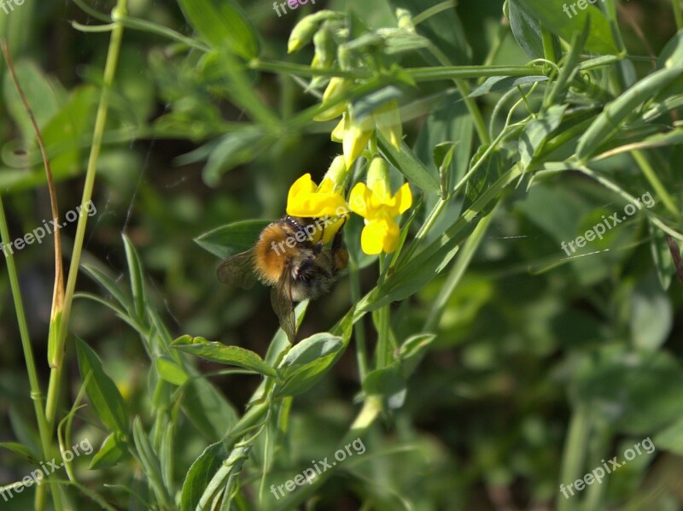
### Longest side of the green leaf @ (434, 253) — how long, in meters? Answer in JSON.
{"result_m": 0.028}

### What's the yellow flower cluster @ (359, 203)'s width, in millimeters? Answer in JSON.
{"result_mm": 15}

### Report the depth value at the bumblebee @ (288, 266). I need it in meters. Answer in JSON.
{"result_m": 0.176}

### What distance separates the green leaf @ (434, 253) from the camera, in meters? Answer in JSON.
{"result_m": 0.155}

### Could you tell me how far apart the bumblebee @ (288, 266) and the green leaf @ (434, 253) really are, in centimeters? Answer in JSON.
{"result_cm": 2.9}

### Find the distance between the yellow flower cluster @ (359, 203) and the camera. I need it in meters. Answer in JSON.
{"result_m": 0.149}

